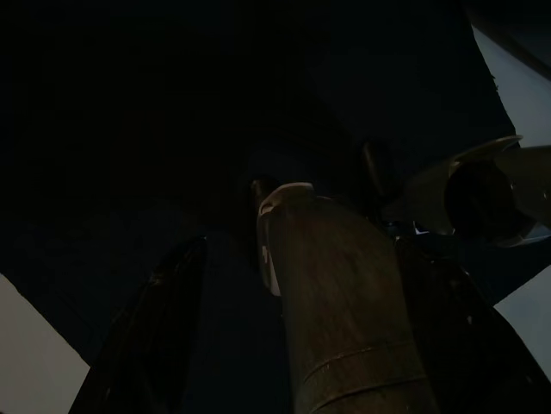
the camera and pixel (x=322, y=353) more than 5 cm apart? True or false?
true

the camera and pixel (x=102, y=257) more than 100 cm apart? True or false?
false

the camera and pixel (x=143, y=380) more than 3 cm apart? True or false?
true

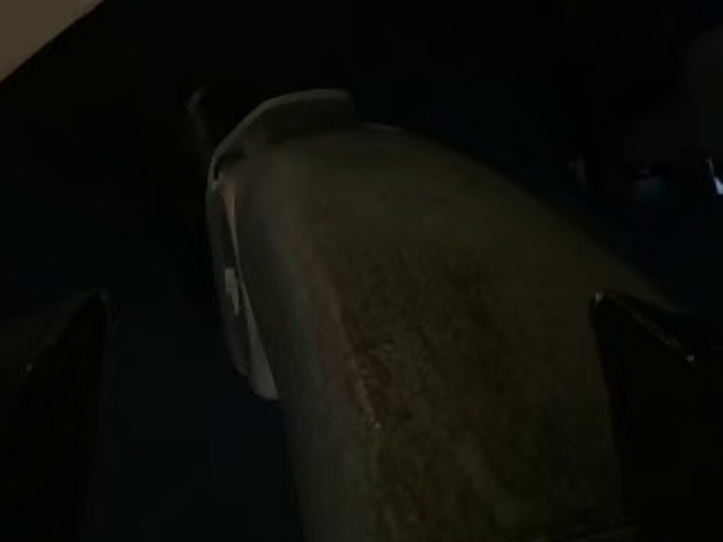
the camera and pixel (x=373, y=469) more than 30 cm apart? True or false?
false

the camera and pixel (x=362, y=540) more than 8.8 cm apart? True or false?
true

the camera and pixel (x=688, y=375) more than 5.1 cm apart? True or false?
true

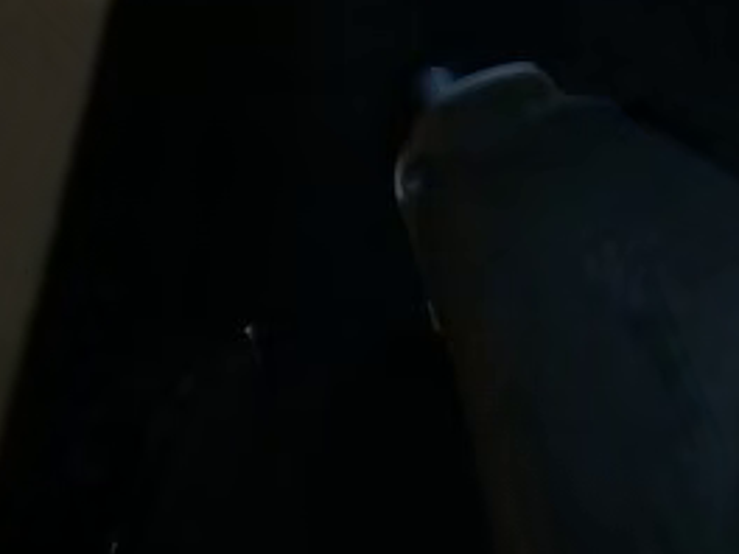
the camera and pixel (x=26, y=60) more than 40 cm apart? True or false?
true

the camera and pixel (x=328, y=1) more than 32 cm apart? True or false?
true

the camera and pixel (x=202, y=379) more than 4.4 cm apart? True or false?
true

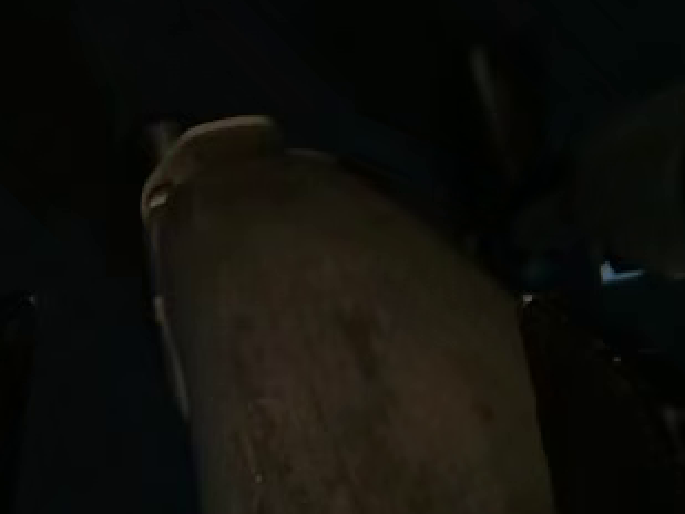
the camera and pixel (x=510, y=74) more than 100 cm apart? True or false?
false

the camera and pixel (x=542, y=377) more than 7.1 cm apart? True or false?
true

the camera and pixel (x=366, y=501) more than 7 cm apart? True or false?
true

